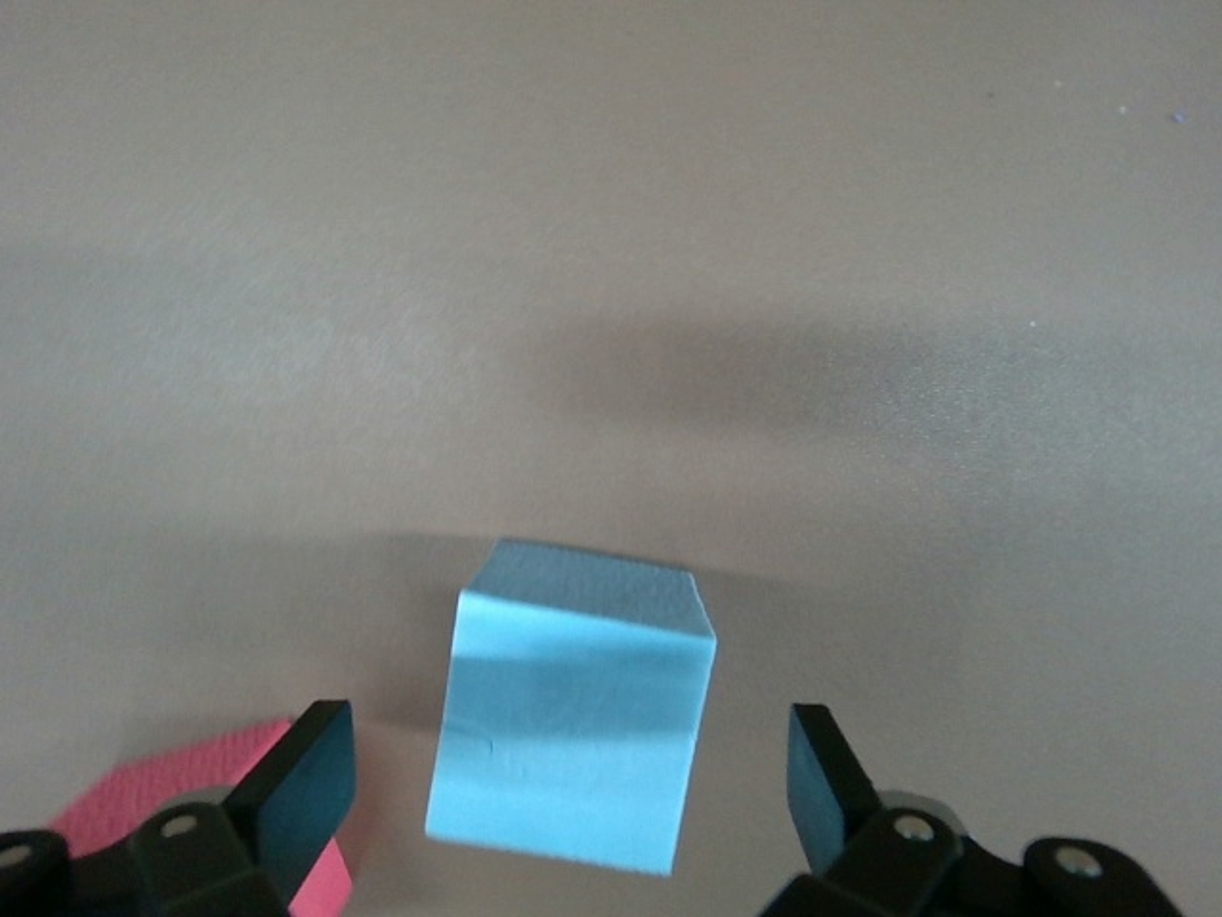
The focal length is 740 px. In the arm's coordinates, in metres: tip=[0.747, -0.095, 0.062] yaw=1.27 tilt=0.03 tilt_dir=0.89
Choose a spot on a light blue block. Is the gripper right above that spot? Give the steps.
Light blue block: at (583, 650)
Going straight down, the gripper lands at: (571, 730)
Gap right in the picture ≈ 0.004 m
Gap up in the picture ≈ 0.019 m
Picture right, in the arm's axes = (cos(yaw), sin(yaw)) = (cos(1.27), sin(1.27)) = (0.296, 0.955)
Picture up, in the arm's axes = (-sin(yaw), cos(yaw)) = (-0.955, 0.296)
Move = gap right · picture right + gap up · picture up = 0.004 · (0.296, 0.955) + 0.019 · (-0.955, 0.296) = (-0.017, 0.009) m
New position = tip + move = (0.747, -0.095) + (-0.017, 0.009) = (0.730, -0.086) m
Distance to move = √((-0.017)² + 0.009²) = 0.019 m
Lined up (within 0.02 m)? 0.019 < 0.02, so yes
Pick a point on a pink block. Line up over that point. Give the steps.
Pink block: at (138, 788)
Going straight down, the gripper lands at: (571, 730)
Gap right in the picture ≈ -0.131 m
Gap up in the picture ≈ -0.036 m
Picture right, in the arm's axes = (cos(yaw), sin(yaw)) = (cos(1.27), sin(1.27)) = (0.296, 0.955)
Picture up, in the arm's axes = (-sin(yaw), cos(yaw)) = (-0.955, 0.296)
Move = gap right · picture right + gap up · picture up = -0.131 · (0.296, 0.955) + (-0.036) · (-0.955, 0.296) = (-0.004, -0.136) m
New position = tip + move = (0.747, -0.095) + (-0.004, -0.136) = (0.743, -0.231) m
Distance to move = √((-0.004)² + (-0.136)²) = 0.136 m
Lined up already (within 0.02 m)? 0.136 ≥ 0.02, so no
